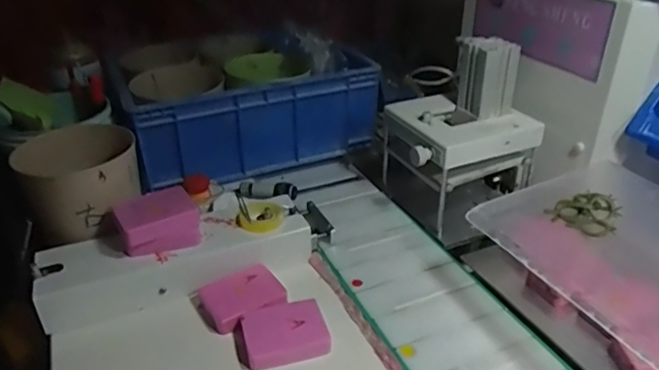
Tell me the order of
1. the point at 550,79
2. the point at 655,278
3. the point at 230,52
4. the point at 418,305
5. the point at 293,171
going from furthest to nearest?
1. the point at 230,52
2. the point at 293,171
3. the point at 550,79
4. the point at 418,305
5. the point at 655,278

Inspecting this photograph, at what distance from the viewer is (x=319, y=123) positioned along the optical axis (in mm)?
718

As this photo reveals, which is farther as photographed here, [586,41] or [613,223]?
[586,41]

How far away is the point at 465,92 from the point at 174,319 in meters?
0.386

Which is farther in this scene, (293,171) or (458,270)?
(293,171)

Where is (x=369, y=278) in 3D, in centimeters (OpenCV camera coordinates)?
(3.9, 9.1, 52.2)

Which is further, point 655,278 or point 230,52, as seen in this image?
point 230,52

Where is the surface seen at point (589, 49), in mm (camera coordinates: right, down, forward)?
(258, -135, 532)

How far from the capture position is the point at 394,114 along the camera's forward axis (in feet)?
1.993

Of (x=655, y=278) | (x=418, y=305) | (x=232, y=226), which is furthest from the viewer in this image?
(x=232, y=226)

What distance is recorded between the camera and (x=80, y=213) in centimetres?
50.3

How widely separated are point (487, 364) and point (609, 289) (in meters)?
0.113

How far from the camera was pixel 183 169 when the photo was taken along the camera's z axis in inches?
26.58

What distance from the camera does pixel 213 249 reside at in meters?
0.512

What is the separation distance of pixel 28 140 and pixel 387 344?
41.3cm

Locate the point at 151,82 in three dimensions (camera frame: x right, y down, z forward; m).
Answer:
(-0.231, -0.133, 0.694)

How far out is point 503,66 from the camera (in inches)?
22.35

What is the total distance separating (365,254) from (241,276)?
12.8 cm

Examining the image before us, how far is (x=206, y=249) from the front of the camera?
0.510m

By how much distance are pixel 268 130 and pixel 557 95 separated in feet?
1.154

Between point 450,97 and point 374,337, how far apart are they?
323mm

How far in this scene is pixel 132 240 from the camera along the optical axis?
1.574 feet

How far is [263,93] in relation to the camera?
651 millimetres
